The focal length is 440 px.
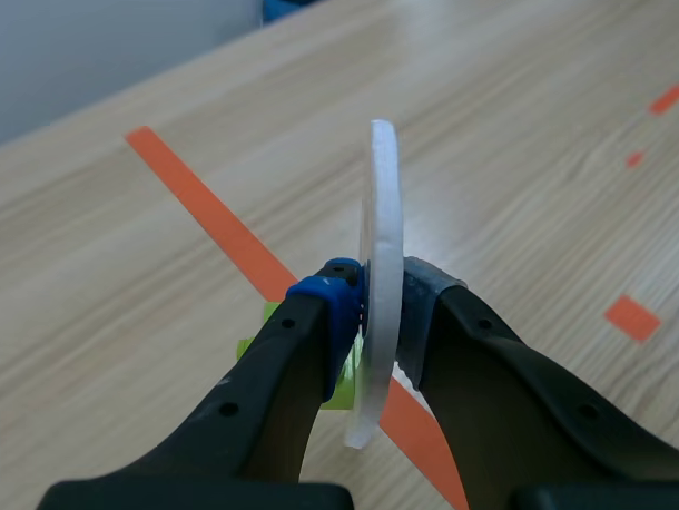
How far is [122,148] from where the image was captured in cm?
31.1

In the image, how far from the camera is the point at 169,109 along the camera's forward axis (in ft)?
1.100

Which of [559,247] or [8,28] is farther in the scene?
[8,28]

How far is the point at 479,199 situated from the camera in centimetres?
25.7

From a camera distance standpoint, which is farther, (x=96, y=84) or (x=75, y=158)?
(x=96, y=84)

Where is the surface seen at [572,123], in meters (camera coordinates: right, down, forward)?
(0.156, -0.088, 0.291)

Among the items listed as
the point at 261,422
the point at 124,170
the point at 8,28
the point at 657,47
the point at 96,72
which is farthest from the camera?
the point at 96,72

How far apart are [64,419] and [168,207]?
0.131 m

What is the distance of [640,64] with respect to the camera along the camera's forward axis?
324 millimetres

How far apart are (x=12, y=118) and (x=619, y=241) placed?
1.088 metres

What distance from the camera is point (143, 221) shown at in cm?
26.8

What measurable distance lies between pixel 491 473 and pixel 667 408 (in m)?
0.127

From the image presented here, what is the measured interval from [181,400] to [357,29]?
33.7 centimetres

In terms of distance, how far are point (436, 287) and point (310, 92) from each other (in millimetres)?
251

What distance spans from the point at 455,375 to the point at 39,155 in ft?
1.098

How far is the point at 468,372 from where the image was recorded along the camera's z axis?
0.362 feet

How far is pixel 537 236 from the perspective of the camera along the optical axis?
23.8cm

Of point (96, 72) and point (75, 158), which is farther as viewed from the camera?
point (96, 72)

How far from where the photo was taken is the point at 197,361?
0.209 m

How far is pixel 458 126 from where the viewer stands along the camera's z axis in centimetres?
29.8

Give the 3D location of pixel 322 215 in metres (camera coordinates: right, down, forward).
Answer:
(-0.010, -0.023, 0.259)

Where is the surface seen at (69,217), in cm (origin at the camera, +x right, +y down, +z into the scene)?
(-17.0, -2.4, 27.4)

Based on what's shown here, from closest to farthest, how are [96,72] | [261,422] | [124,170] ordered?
1. [261,422]
2. [124,170]
3. [96,72]
